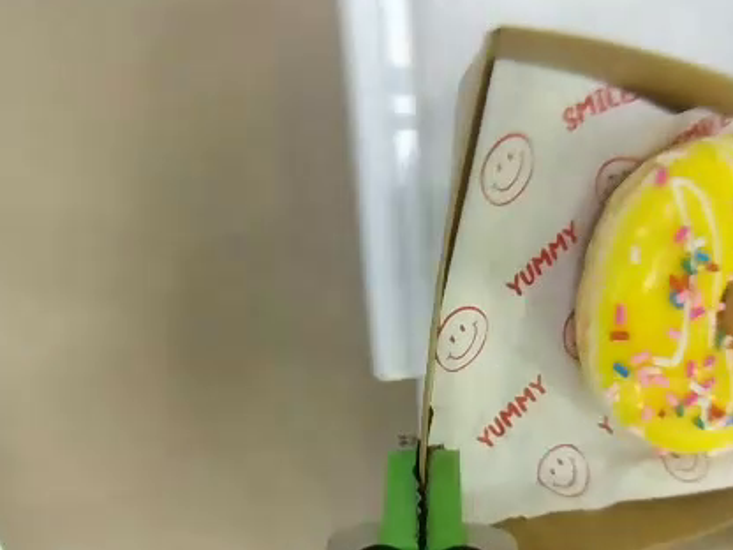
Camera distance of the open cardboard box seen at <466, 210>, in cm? I'd estimate 14.5 cm.
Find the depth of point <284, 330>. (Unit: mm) The camera is 253 mm from point <284, 330>.
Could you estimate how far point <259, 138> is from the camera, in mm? I'd say 231 mm.
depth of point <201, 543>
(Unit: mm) Approximately 298 mm.
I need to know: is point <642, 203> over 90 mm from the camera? yes
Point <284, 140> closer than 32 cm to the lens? yes
